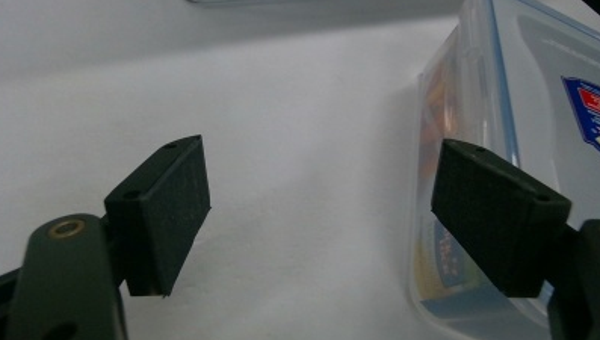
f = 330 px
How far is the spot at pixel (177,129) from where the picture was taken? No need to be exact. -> It's roughly 6in from the lens.
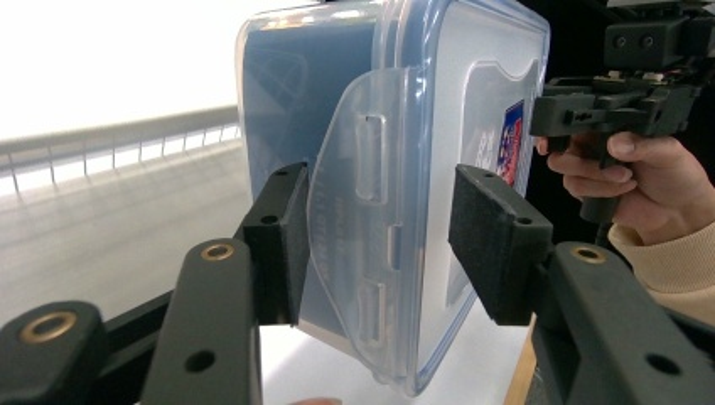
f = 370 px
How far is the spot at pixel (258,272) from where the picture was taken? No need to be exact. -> It's roughly 3in from the lens.
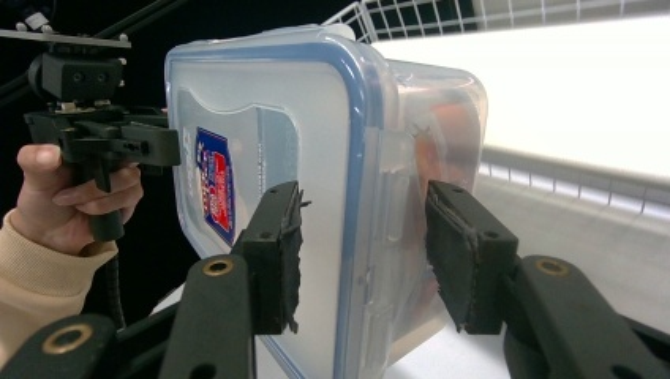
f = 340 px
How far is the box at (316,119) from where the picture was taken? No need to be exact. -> It's roughly 4in from the lens.
